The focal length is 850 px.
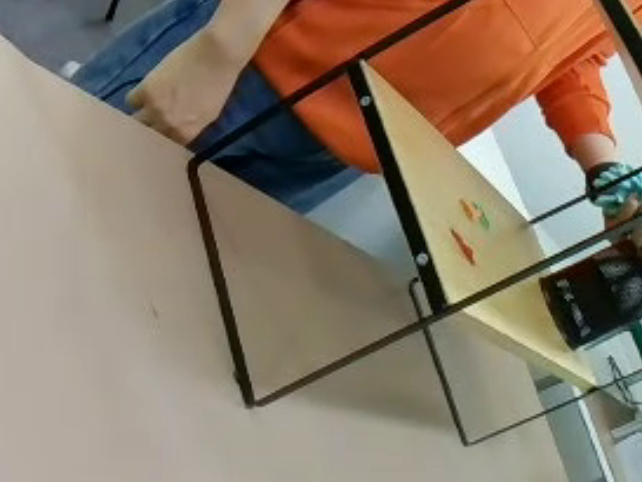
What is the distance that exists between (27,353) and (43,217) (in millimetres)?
103

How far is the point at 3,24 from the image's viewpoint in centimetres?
207.0

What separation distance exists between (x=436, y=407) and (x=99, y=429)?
1.707 feet

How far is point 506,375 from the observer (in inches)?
47.39

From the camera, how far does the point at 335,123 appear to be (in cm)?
83.5

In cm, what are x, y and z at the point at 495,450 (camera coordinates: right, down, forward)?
(21.3, 25.4, 99.9)

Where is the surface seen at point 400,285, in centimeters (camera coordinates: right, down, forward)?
(9.3, 5.1, 98.6)

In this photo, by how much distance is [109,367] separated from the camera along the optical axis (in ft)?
1.56

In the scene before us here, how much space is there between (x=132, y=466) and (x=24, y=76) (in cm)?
27.5

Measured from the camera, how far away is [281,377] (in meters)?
0.64

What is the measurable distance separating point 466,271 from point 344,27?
1.002ft

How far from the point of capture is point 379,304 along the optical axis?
896 millimetres

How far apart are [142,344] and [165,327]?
3.4cm

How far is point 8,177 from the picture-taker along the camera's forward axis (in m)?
0.48

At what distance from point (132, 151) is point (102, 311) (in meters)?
0.16

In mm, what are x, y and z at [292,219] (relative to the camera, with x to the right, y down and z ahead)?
(-28, -21, 819)

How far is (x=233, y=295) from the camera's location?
643 mm

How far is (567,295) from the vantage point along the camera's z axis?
84.7 cm
